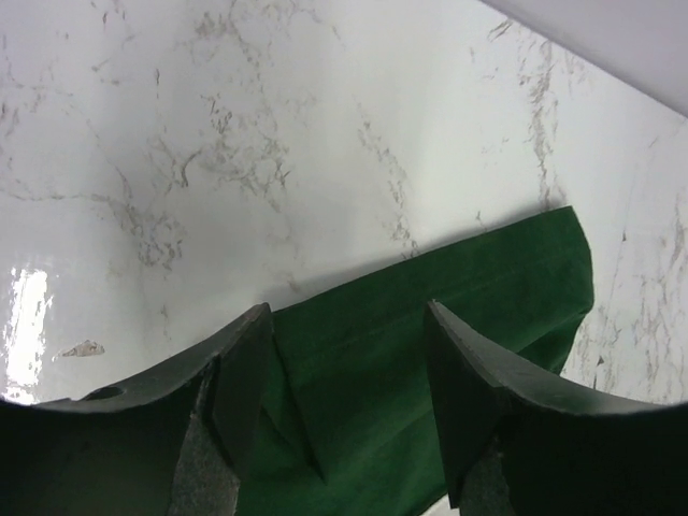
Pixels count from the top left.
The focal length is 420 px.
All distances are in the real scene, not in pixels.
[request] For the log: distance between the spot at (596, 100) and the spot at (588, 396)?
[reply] 0.234 m
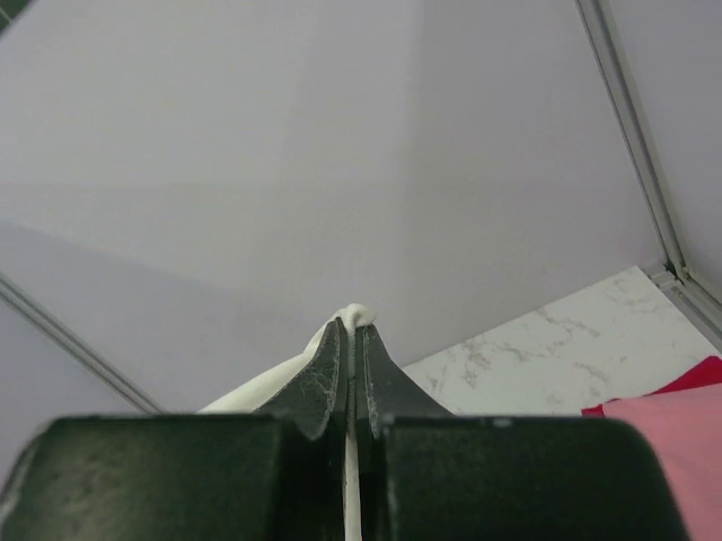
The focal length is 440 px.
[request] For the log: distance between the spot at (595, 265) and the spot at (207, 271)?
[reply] 0.768 m
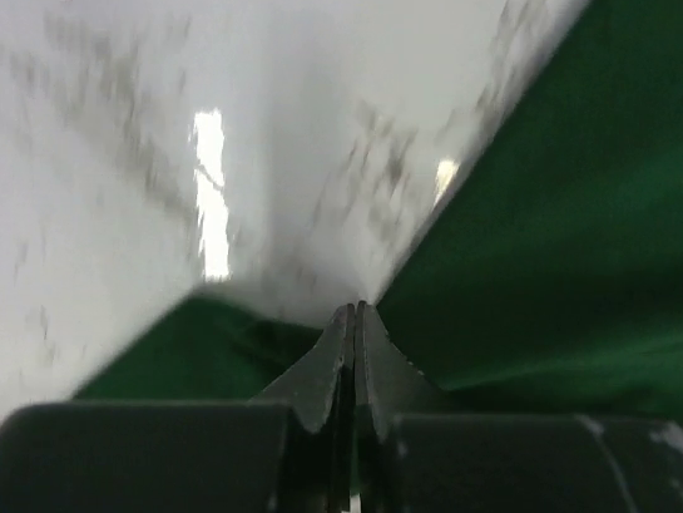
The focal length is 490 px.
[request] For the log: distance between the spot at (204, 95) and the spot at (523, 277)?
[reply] 0.102 m
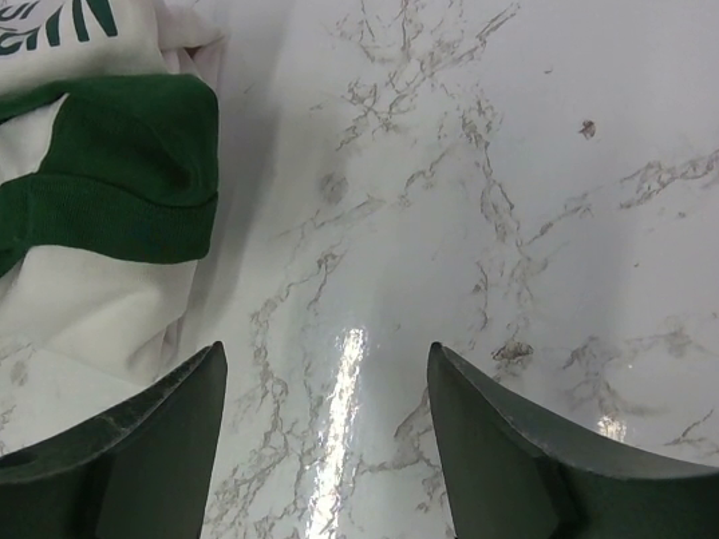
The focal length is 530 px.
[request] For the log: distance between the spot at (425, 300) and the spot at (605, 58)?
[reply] 0.107 m
